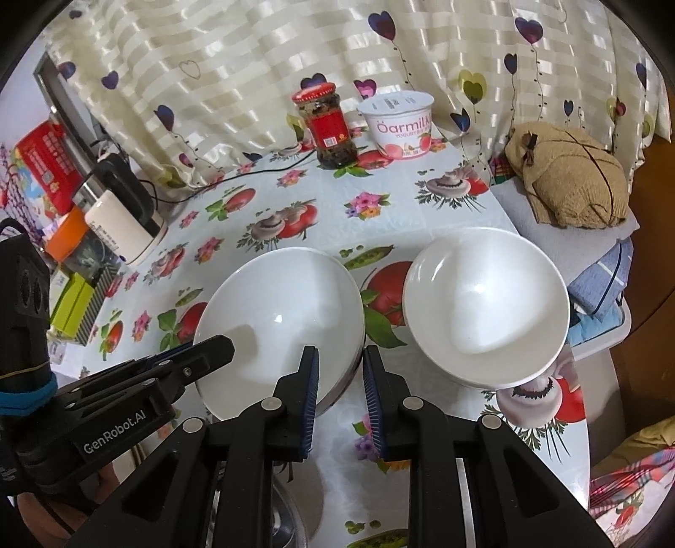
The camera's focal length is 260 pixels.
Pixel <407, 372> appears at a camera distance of 19cm.
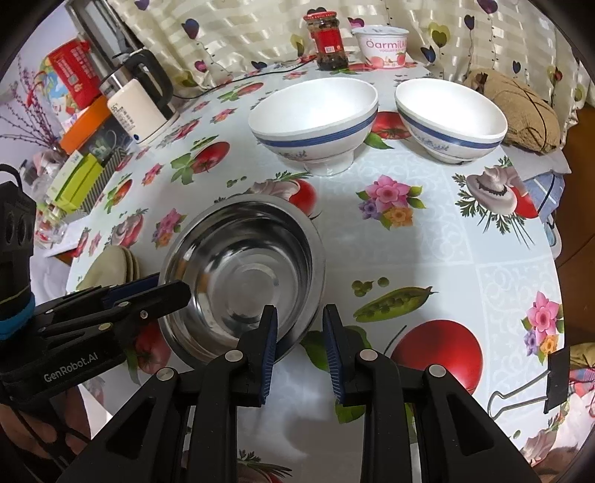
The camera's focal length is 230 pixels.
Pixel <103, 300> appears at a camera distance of 12cm.
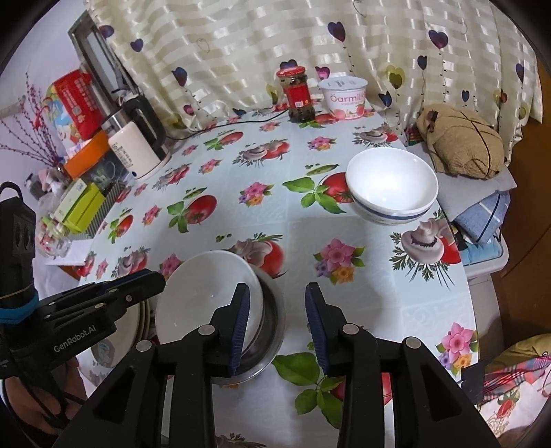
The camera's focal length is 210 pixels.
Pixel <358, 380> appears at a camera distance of 5cm.
